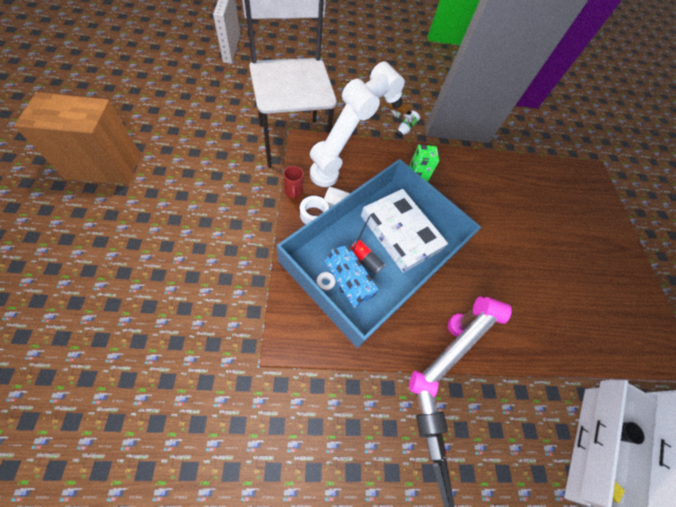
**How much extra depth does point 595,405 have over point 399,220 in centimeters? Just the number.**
38.2

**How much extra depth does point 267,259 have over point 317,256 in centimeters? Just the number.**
67.5

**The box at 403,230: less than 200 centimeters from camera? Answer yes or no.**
Yes.

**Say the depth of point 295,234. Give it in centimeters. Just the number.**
106.0

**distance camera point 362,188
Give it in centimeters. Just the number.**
118.4

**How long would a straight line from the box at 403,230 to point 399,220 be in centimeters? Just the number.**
4.1

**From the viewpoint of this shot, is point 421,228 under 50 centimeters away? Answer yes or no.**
No.

